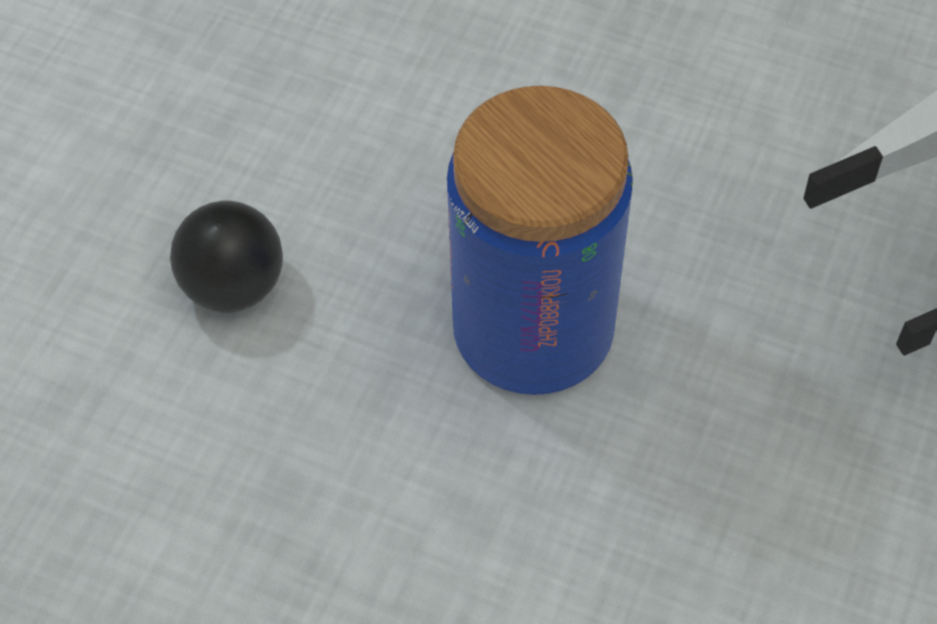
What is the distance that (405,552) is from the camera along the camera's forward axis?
786 mm

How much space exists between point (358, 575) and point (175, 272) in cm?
17.9

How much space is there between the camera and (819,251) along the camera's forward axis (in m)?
0.869

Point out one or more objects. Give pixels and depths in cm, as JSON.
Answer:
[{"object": "jar", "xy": [537, 237], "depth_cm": 70.5}]

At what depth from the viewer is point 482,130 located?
0.722 metres

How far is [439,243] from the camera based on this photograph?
2.871 feet

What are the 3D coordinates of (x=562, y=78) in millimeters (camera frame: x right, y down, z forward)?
(53, -131, 930)

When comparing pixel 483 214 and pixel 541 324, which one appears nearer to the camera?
pixel 483 214

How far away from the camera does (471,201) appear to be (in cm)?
70.7

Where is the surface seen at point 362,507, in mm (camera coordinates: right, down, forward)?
(-51, 94, 798)

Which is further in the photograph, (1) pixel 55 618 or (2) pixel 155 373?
(2) pixel 155 373

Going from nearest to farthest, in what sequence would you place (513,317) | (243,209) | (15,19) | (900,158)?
1. (900,158)
2. (513,317)
3. (243,209)
4. (15,19)

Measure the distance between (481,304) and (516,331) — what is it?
2.1cm

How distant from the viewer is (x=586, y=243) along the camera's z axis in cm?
71.4

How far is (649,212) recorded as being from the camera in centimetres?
88.3

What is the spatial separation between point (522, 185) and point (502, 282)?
0.051 m

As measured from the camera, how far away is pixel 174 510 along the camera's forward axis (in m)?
0.798

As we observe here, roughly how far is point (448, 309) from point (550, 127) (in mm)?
161
